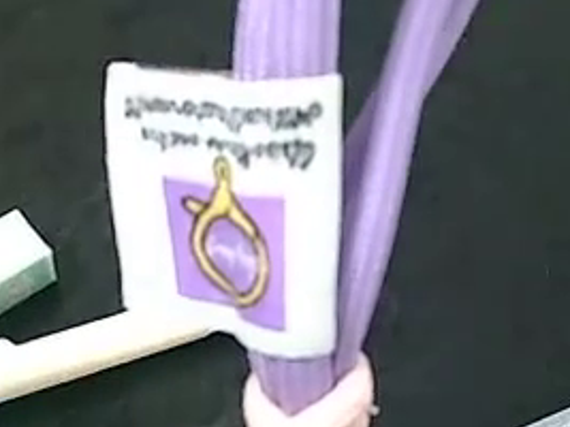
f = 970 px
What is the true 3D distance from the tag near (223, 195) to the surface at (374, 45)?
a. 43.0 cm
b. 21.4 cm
b
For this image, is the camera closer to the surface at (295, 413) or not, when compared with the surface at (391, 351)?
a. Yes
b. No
a
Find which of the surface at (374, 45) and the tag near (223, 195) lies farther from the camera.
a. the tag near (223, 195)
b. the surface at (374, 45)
b
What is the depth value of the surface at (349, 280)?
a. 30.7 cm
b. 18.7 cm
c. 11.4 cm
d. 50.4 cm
c
